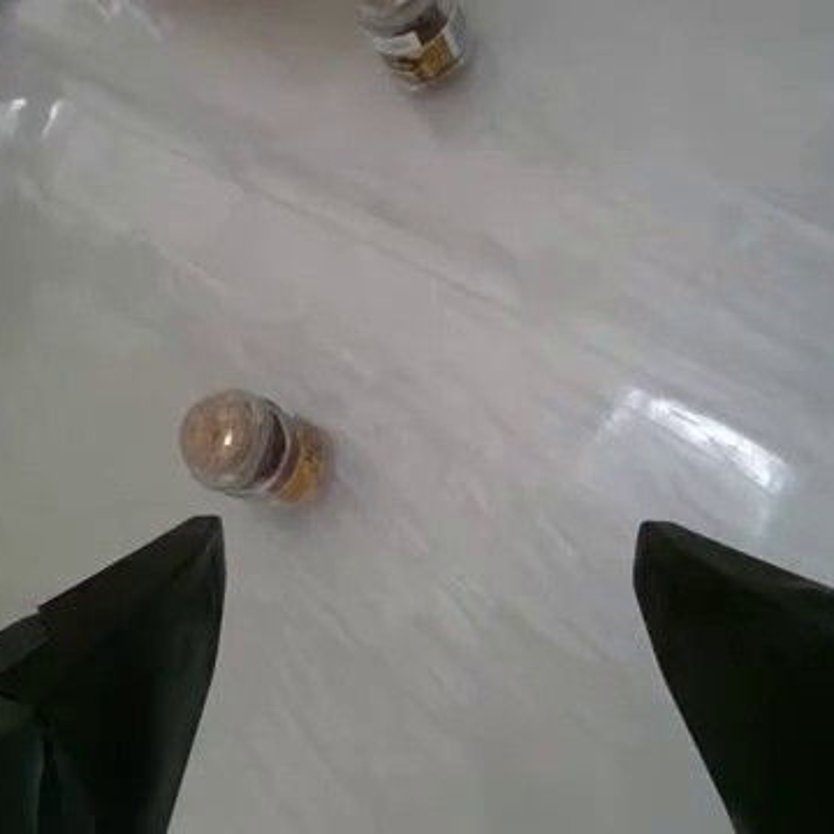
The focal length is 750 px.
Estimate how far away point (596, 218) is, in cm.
29.4
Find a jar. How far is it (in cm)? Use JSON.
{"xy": [253, 450], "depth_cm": 27.3}
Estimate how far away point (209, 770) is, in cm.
30.9
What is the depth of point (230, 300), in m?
0.366
